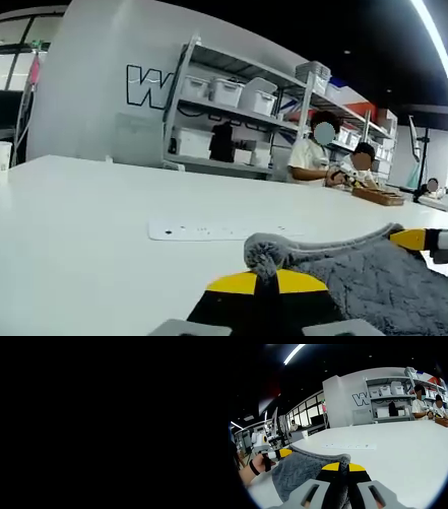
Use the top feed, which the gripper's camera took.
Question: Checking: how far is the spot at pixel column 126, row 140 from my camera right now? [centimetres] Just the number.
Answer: 157.5

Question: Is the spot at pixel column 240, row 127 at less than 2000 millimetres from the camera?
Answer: No.

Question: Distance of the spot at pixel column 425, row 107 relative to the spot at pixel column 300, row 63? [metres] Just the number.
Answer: 3.397

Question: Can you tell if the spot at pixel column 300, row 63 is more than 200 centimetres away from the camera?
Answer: Yes.

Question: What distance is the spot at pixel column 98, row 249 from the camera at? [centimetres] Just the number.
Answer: 22.3

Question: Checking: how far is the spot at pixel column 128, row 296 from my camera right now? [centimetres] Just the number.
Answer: 16.3

